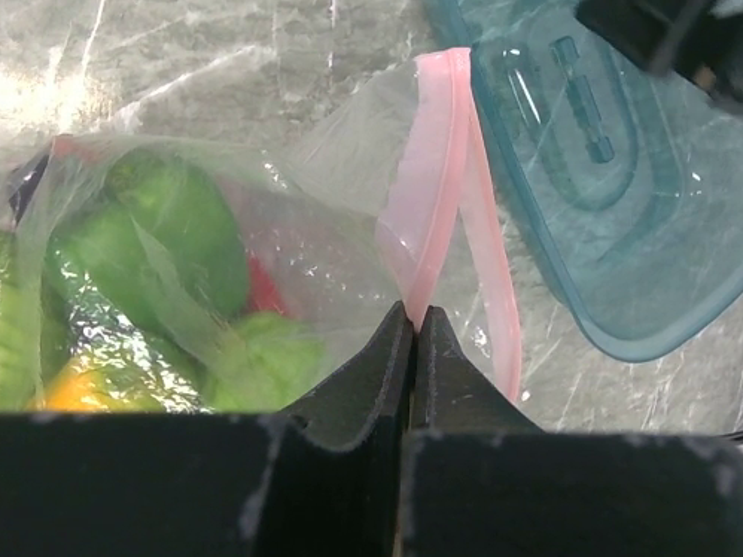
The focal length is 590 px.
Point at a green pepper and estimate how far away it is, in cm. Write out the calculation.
Pixel: (152, 247)
Opposite edges: (47, 270), (235, 218)
Apparent span = √((235 − 47)² + (270 − 218)²) = 195 px
Real span ≈ 8.0 cm
Distance from the camera = focal length × real span / apparent span = 590 × 8.0 / 195 = 24.2 cm
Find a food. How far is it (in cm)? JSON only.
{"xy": [267, 359], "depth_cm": 26.7}
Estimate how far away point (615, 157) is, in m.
0.489
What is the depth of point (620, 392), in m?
0.522
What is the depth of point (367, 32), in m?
0.378
